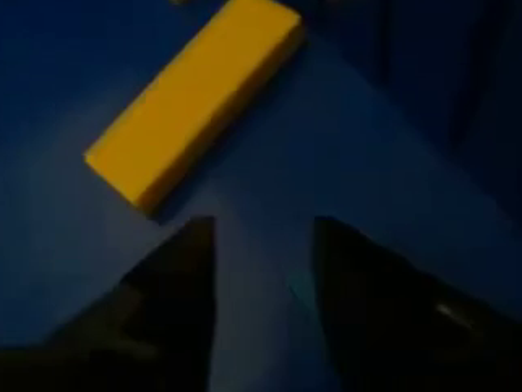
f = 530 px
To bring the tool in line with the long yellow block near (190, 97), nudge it left.
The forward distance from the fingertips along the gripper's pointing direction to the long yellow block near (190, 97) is 0.089 m.
